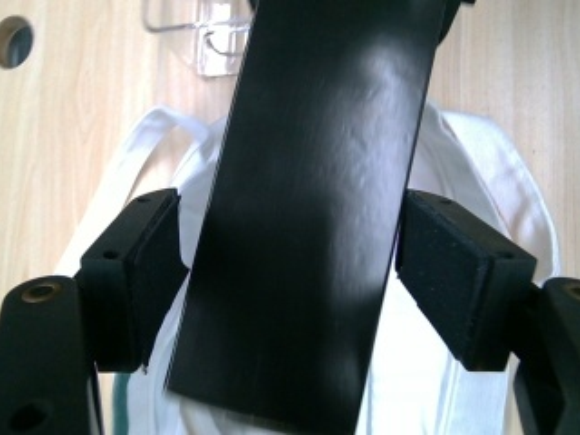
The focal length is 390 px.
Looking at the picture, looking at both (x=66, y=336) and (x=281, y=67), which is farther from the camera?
(x=281, y=67)

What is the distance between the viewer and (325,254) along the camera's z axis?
0.335 feet

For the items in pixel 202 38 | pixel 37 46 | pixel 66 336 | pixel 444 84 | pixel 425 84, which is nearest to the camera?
pixel 66 336

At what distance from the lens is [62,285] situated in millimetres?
70

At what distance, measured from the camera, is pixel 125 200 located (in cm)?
31.2

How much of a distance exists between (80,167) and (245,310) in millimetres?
284

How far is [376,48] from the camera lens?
99 millimetres

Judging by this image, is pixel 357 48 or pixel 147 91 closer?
pixel 357 48

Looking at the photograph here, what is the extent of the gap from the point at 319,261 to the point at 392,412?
18.3 cm

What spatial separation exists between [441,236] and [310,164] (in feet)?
0.109

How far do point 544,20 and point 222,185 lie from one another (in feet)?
0.893

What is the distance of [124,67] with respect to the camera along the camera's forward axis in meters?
0.319

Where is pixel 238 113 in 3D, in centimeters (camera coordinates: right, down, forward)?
(-1.3, -2.6, 9.7)

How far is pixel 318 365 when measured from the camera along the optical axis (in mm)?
100

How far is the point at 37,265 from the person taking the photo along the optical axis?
326 millimetres

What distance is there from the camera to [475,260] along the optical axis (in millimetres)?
76

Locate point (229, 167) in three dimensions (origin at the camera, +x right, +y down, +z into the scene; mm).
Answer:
(-15, -12, 94)

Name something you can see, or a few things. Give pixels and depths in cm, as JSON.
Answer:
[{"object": "flat black slab", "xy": [316, 209], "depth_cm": 9.2}]
